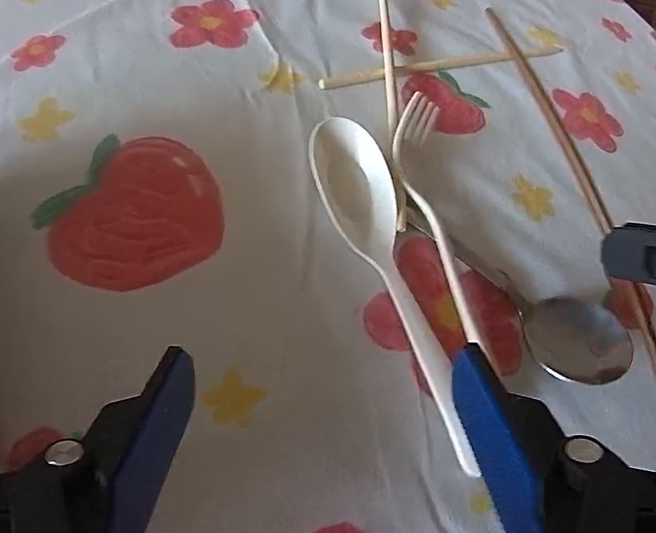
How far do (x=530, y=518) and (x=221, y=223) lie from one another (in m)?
0.16

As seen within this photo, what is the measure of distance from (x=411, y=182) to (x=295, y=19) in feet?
0.45

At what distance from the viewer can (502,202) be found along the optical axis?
22.9 centimetres

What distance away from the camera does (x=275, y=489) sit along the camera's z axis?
15.5 centimetres

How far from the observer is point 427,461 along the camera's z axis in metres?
0.17

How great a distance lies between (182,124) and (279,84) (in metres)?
0.06

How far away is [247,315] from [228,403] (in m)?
0.04

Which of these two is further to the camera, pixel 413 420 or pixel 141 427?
pixel 413 420

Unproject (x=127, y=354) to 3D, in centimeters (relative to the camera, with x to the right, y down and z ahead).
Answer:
(-7.3, 3.3, 16.9)

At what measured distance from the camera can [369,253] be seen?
204 mm

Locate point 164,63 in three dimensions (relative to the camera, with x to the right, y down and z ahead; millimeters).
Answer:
(-90, -109, 243)

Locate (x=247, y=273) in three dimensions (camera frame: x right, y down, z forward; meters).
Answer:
(-0.032, 0.003, 0.192)

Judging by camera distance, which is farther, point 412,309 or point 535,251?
point 535,251

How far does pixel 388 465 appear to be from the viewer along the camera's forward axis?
0.16 meters

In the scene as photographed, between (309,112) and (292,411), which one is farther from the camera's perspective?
(309,112)

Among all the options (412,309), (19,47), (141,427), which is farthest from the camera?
(19,47)

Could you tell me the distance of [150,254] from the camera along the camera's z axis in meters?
0.19

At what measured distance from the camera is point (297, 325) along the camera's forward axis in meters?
0.18

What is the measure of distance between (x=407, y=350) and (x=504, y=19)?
0.27m

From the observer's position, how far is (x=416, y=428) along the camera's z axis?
172 mm

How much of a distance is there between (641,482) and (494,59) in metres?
0.29

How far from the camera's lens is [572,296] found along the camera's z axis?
20.9cm

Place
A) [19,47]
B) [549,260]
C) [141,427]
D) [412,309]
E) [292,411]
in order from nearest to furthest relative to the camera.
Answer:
[141,427] → [292,411] → [412,309] → [549,260] → [19,47]
